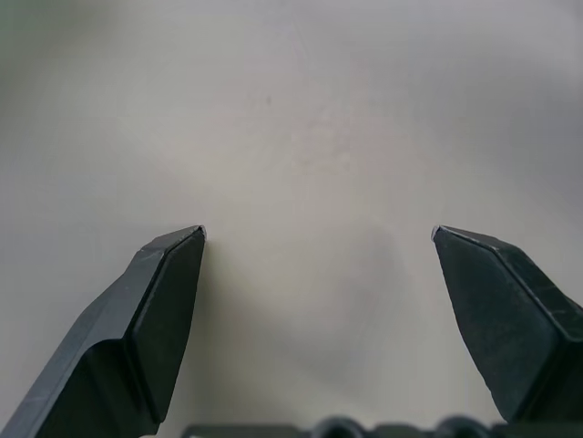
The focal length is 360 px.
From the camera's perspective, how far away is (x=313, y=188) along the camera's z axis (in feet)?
0.391

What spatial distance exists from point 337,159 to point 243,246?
4.6cm

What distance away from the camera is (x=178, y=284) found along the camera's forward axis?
0.080 metres

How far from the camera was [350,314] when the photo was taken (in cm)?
10.6

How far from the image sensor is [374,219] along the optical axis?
0.120 metres

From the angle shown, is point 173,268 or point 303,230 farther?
point 303,230

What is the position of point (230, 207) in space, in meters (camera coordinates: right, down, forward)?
(-0.018, -0.004, 0.109)

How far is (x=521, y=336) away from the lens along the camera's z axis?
0.219 ft

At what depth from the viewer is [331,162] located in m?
0.124

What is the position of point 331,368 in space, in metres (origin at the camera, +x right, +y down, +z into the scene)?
(0.011, 0.041, 0.099)

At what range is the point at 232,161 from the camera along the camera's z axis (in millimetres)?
115

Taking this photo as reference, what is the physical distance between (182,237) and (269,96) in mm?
65

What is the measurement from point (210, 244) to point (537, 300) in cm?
7.9

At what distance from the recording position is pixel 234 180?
113mm

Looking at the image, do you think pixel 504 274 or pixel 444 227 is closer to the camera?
pixel 504 274

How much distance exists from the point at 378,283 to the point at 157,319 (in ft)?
0.222

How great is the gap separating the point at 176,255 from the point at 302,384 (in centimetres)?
4.9

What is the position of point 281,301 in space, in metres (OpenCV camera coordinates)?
(-0.003, 0.023, 0.103)

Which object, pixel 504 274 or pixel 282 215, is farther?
pixel 282 215

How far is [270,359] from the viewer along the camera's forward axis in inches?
3.80
